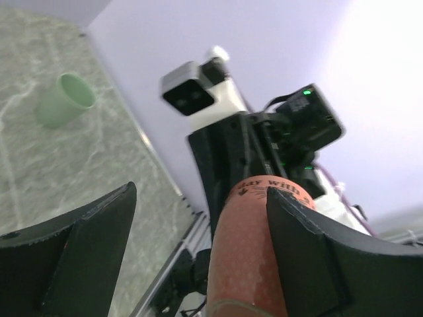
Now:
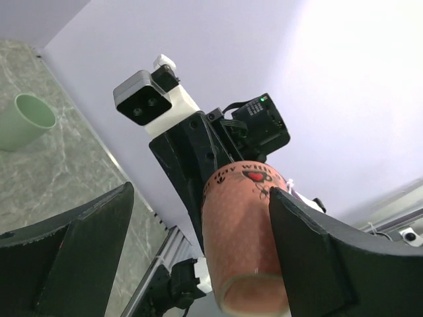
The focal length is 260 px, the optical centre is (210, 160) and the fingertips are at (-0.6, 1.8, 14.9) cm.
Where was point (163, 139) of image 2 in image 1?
[201, 134]
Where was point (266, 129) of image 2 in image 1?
[313, 124]
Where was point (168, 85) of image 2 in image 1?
[214, 80]
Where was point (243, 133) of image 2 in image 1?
[287, 129]
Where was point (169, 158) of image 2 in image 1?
[203, 154]
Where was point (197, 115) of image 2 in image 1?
[238, 116]
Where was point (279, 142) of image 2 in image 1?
[329, 138]
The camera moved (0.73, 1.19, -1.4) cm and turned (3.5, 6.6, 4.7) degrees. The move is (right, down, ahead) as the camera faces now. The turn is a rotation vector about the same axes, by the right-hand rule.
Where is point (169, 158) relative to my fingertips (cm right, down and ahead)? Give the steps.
Match in image 1: (203, 154)
Lens distortion: small
With the camera's turn undone = (203, 154) rotated by (-3.5, -6.6, -4.7) degrees = (173, 172)
Disparity in y = 172 − 158 = 14 px
Pixels from centre = 172 − 160 = 12 px
Depth = (focal length × move down − pixels from centre × move ahead) ÷ disparity = (260 × 1.19 − 12 × (-1.4)) ÷ 14 = (309.4 − (-16.8)) ÷ 14 = 326.2 ÷ 14 = 23.3 cm
Right of the camera = (x − centre x) × depth ÷ focal length = (169 − 210) × 23.3 ÷ 260 = -3.7 cm
Down from the camera = (y − centre y) × depth ÷ focal length = (158 − 160) × 23.3 ÷ 260 = -0.2 cm
From the fingertips = (right, down, depth) − fingertips = (-3.7, -0.2, 23.3) − (-0.6, 1.8, 14.9) = (-3.1, -2.0, 8.4) cm
Between the fingers? no
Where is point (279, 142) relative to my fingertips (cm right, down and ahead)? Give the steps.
Match in image 1: (329, 138)
Lens distortion: too large to triangulate
Estimated depth ≈ 33.7 cm
Right of the camera = (x − centre x) × depth ÷ focal length = (279 − 210) × 33.7 ÷ 260 = 8.9 cm
Down from the camera = (y − centre y) × depth ÷ focal length = (142 − 160) × 33.7 ÷ 260 = -2.3 cm
From the fingertips = (right, down, depth) − fingertips = (8.9, -2.3, 33.7) − (-0.6, 1.8, 14.9) = (9.5, -4.1, 18.8) cm
Between the fingers? no
